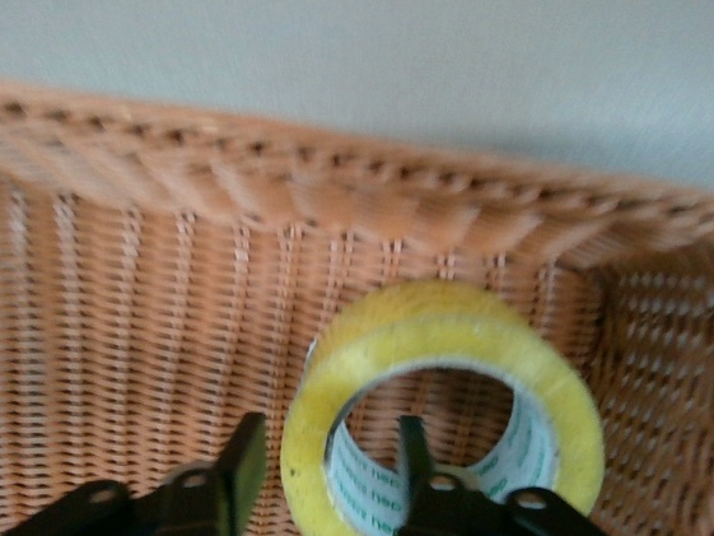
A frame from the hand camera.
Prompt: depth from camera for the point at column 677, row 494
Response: Roughly 180 mm from the viewpoint.

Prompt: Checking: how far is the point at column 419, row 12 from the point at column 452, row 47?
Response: 19 mm or so.

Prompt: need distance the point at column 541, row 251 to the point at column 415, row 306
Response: Straight line: 62 mm.

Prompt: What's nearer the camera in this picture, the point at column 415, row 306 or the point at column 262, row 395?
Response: That would be the point at column 415, row 306.

